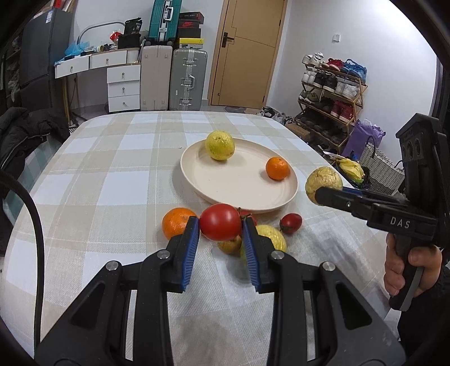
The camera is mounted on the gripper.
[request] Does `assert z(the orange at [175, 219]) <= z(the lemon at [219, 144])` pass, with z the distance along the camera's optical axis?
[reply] Yes
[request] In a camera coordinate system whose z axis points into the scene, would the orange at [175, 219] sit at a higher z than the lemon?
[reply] No
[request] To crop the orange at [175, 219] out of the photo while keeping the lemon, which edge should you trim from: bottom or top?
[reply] Bottom
